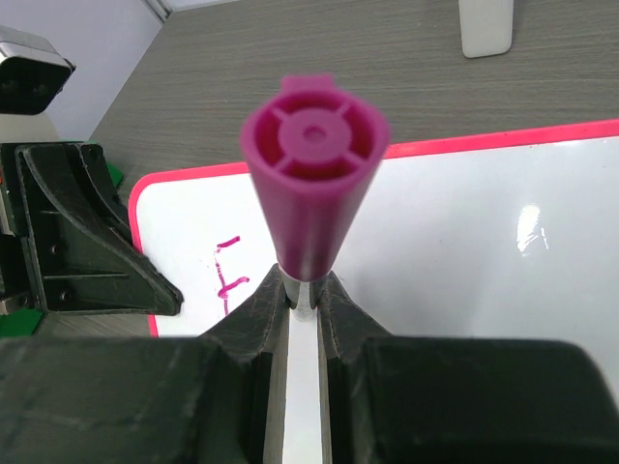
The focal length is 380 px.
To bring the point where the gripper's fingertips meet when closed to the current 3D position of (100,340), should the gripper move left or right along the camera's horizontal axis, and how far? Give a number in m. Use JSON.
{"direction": "left", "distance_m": 0.017}

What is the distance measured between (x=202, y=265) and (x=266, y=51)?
1.439 feet

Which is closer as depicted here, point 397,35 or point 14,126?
point 14,126

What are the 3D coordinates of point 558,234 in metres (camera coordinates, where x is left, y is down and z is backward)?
(-0.095, 0.001, -0.144)

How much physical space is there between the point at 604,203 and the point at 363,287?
10.1 centimetres

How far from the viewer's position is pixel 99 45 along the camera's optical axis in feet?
2.291

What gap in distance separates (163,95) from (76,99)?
20.4cm

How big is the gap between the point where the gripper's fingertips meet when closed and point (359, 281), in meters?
0.043

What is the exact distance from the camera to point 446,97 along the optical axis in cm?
38.4

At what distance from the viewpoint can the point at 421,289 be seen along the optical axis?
0.559 feet

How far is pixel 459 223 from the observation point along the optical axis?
15.8cm

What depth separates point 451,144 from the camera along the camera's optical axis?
0.489 feet

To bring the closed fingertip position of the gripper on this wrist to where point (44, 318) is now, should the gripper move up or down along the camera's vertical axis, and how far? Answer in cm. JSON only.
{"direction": "down", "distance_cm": 9.6}

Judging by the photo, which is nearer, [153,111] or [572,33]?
[572,33]

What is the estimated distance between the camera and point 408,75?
417mm

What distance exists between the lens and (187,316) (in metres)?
0.221

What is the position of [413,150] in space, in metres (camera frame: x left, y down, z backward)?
(-0.042, -0.034, -0.157)

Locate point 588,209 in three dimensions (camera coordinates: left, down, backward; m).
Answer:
(-0.103, -0.008, -0.139)

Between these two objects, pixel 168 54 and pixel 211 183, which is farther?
pixel 168 54

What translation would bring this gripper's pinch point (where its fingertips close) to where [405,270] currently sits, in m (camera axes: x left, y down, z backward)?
(-0.046, 0.000, -0.023)

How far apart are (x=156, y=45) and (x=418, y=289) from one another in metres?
0.732

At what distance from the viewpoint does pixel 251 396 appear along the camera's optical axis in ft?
0.174

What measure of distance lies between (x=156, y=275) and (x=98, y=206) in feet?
0.201

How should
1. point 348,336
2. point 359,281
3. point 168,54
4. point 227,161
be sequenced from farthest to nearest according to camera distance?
1. point 168,54
2. point 227,161
3. point 359,281
4. point 348,336

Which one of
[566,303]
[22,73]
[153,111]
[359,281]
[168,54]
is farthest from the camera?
[168,54]

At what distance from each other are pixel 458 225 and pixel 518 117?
0.801 feet

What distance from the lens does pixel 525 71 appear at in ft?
1.177
